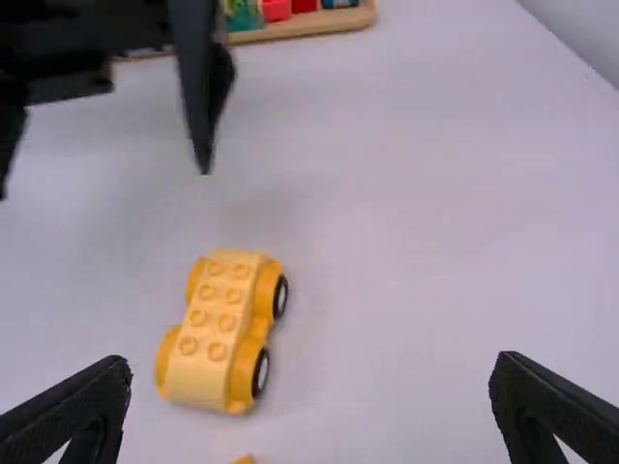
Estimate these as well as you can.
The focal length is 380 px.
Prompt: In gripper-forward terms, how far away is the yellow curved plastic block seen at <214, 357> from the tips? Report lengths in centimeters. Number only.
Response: 7.7

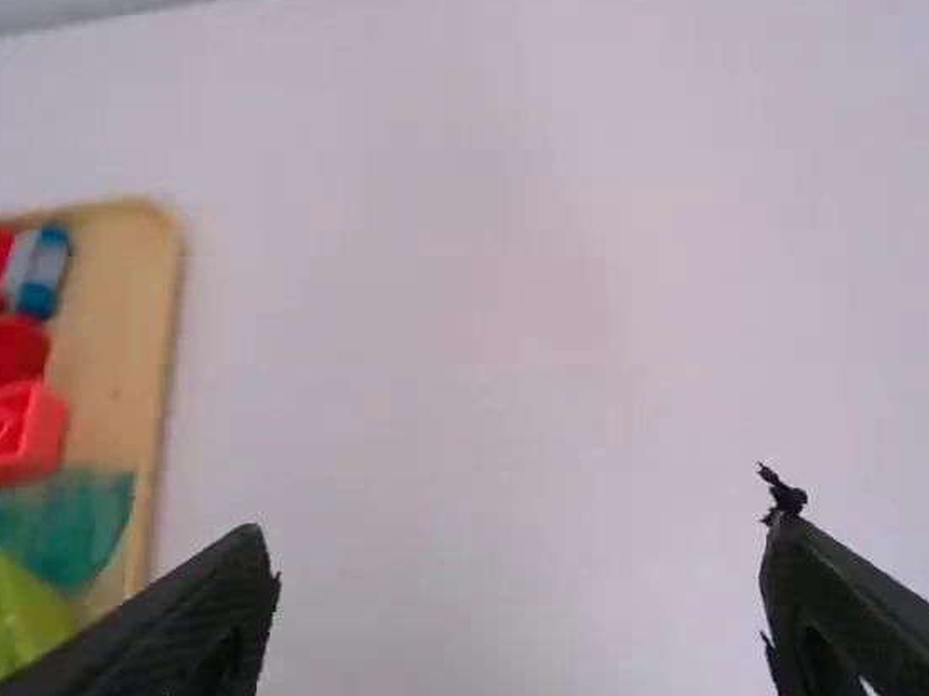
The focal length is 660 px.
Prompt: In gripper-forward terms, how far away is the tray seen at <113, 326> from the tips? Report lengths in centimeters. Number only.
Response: 19.1

